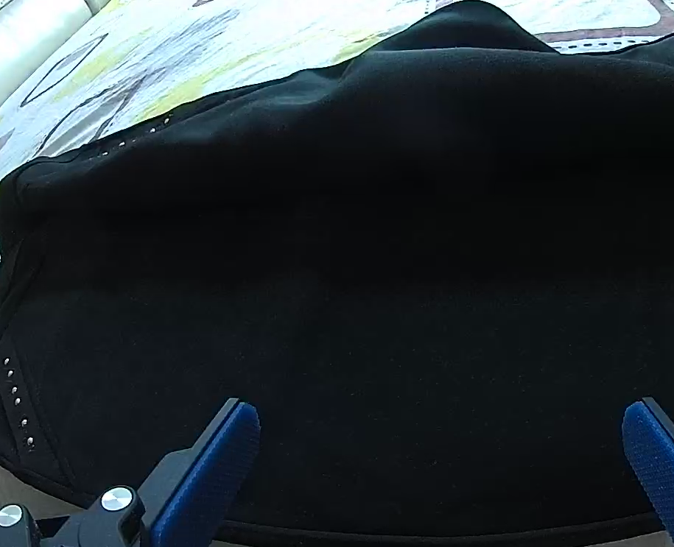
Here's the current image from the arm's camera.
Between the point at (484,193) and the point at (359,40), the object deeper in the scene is the point at (359,40).
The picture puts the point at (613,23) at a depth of 10in.
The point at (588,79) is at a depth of 6in.
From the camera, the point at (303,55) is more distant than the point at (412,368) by 8in.
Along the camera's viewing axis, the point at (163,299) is 8in out.
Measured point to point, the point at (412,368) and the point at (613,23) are 12in apart.
